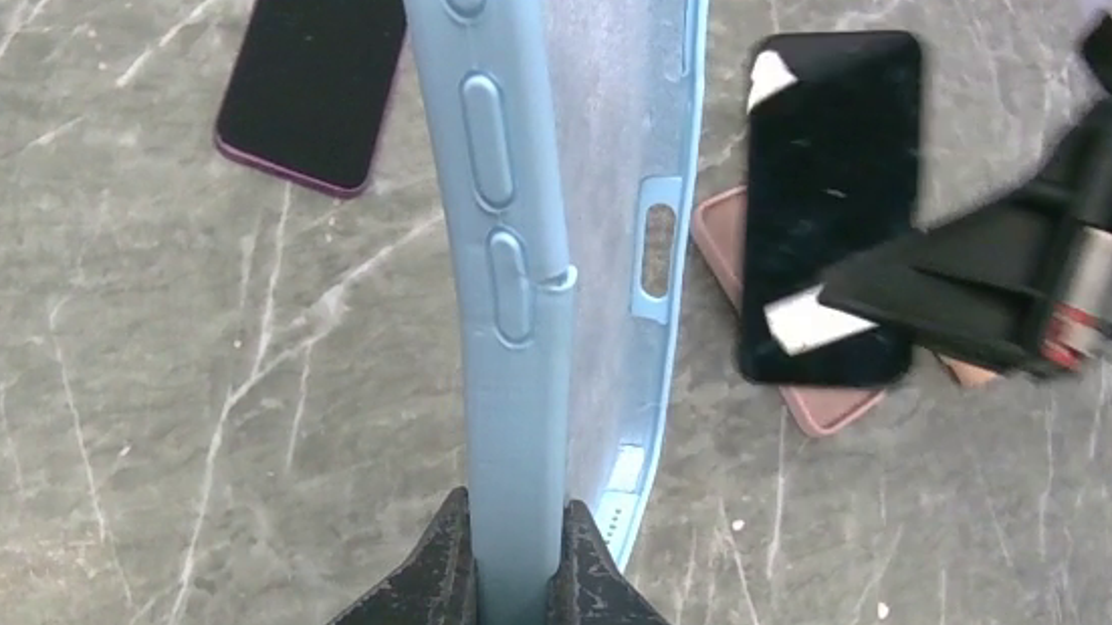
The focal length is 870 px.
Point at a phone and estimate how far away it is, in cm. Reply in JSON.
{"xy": [299, 123], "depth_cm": 40.3}
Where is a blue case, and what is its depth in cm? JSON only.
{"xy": [608, 13], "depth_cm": 13.0}
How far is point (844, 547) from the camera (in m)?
0.491
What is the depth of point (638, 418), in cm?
19.5
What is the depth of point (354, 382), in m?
0.390
